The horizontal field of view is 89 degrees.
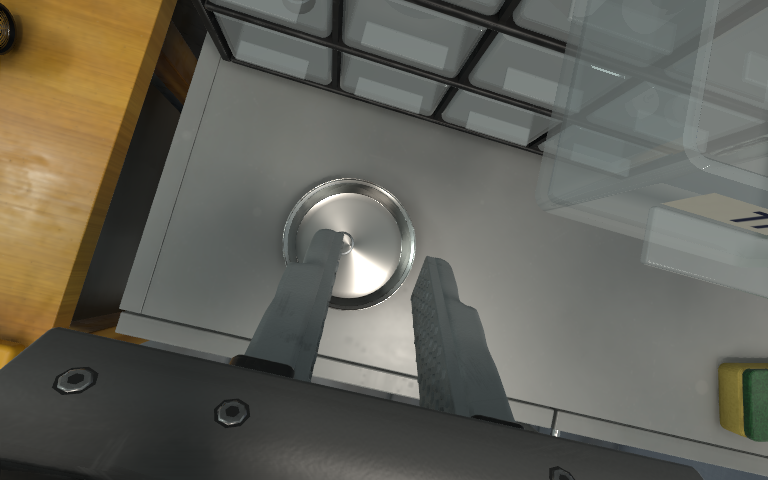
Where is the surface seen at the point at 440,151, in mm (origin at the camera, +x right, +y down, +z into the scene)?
(54, -84, 375)

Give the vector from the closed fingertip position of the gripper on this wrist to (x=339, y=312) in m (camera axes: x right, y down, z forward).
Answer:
(-0.038, 0.054, 0.199)

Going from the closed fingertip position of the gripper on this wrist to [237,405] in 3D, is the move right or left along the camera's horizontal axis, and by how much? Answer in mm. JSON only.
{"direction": "left", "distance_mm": 19}

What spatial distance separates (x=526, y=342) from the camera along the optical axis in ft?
1.22

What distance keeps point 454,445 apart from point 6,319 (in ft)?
1.66

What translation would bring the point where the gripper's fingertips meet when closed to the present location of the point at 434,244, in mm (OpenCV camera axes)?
(49, -6, 215)

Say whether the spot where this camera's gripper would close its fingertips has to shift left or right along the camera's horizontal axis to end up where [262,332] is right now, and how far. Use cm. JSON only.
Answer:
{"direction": "left", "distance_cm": 2.5}

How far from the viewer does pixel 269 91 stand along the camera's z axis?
35.8 cm

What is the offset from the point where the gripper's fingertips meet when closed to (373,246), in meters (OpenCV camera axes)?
(-0.007, -0.004, 0.195)

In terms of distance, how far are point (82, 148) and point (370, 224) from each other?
31.7cm

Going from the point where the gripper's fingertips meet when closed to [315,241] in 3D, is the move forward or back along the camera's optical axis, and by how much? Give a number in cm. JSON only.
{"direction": "back", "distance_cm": 1.8}

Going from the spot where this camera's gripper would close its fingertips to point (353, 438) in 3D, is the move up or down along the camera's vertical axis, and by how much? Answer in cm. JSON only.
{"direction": "down", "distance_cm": 1.8}

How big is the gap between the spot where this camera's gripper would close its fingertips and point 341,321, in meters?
0.21

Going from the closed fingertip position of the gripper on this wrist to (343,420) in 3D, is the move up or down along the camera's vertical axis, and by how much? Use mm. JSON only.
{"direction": "down", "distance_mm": 17}

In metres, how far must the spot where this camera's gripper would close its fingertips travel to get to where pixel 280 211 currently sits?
0.22

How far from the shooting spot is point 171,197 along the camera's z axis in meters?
0.34

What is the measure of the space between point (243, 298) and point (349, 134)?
17.5 centimetres

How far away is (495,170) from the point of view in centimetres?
38.1

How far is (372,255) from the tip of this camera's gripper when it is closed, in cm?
19.5

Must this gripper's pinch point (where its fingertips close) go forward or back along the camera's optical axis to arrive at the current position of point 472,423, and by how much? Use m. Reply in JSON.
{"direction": "back", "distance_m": 0.087}
